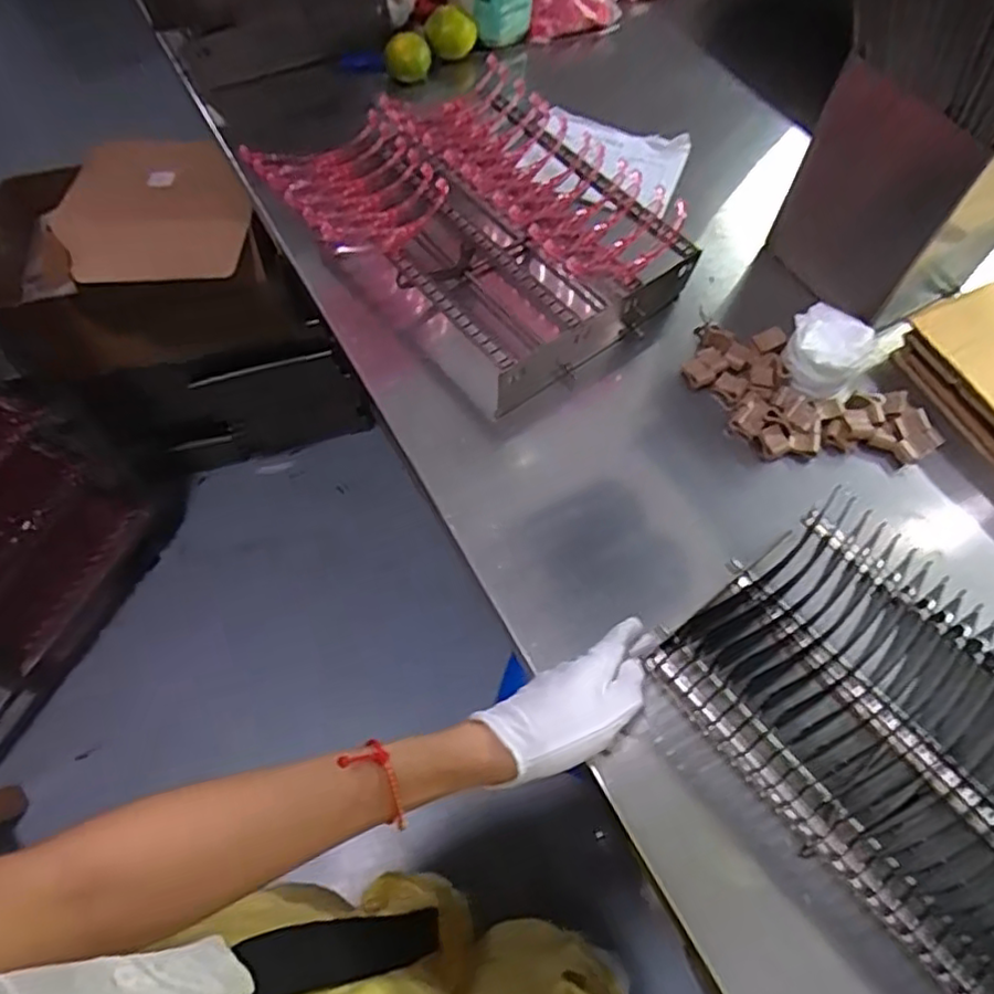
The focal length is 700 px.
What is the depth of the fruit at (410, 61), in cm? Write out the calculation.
Edges: (408, 30), (408, 84)
Real span: about 6.7 cm
Span in pixels = 84 - 30 = 54 px
Depth = focal length * real span / span in pixels = 700 * 6.7 / 54 = 86.9 cm
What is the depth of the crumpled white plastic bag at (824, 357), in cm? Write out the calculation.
Edges: (845, 313), (805, 394)
Real span: about 8.3 cm
Span in pixels = sqrt((845 - 805)^2 + (394 - 313)^2) = 90 px
Depth = focal length * real span / span in pixels = 700 * 8.3 / 90 = 64.6 cm
